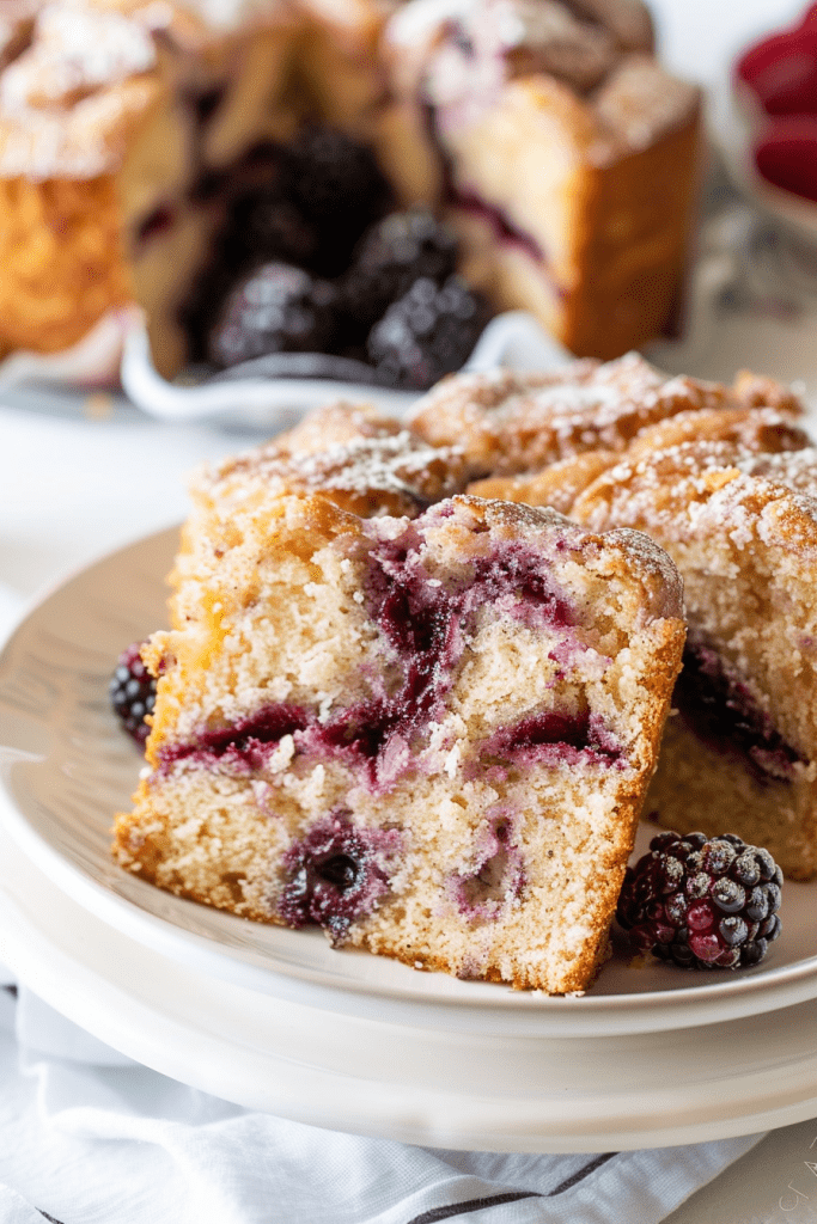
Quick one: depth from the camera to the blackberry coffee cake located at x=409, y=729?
33 centimeters
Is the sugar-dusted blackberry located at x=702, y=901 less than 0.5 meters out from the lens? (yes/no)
yes
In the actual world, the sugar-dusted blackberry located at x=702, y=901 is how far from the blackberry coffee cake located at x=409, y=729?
5 centimeters
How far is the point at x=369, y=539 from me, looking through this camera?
32 centimeters
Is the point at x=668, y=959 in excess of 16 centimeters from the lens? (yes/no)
yes
